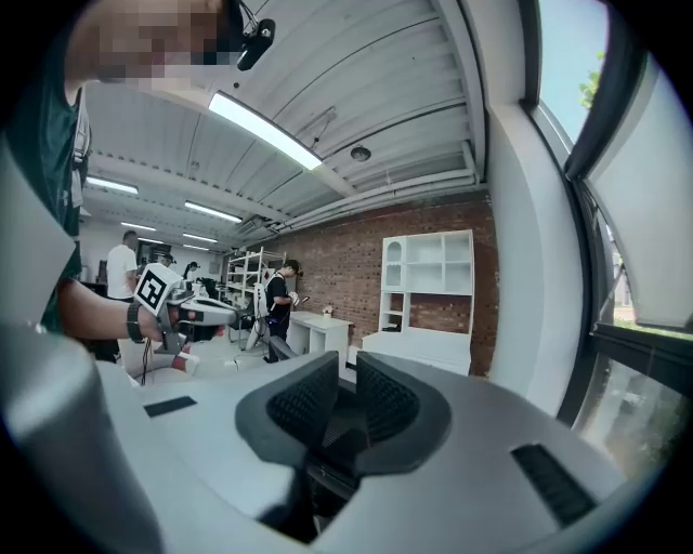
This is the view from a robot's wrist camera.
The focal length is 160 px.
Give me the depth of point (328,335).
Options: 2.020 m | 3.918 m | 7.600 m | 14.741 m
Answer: 2.020 m
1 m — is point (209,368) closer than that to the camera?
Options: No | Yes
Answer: No
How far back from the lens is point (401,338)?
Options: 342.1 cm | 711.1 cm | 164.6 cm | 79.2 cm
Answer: 164.6 cm
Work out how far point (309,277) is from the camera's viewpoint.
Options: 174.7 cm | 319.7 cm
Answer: 319.7 cm
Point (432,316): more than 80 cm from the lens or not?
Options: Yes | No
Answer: Yes
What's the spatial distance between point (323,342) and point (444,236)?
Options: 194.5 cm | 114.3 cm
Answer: 194.5 cm
